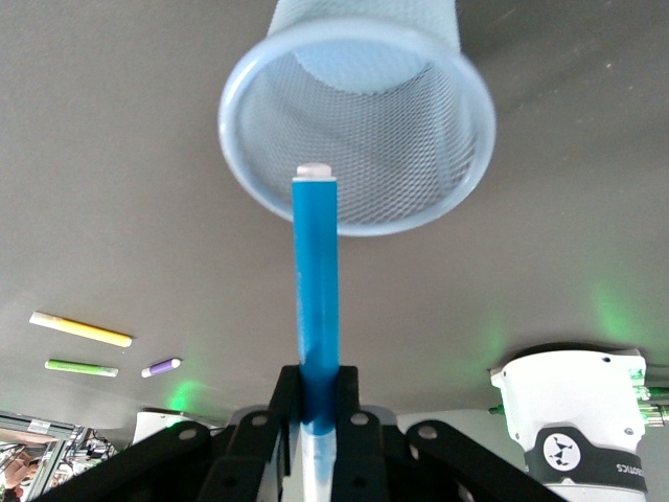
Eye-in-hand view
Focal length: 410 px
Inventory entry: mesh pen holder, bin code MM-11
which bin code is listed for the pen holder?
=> MM-11
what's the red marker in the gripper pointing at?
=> it's blue, not red; points toward the mesh cup
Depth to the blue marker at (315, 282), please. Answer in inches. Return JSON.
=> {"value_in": 5.3}
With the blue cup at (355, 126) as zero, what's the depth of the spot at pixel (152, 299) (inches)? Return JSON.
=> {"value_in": 11.1}
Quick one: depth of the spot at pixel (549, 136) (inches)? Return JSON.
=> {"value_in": 9.4}
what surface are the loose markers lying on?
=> smooth grey tabletop
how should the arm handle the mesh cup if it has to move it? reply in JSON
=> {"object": "mesh cup", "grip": "pinch the rim or wall gently", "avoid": "squeezing hard enough to bend the mesh"}
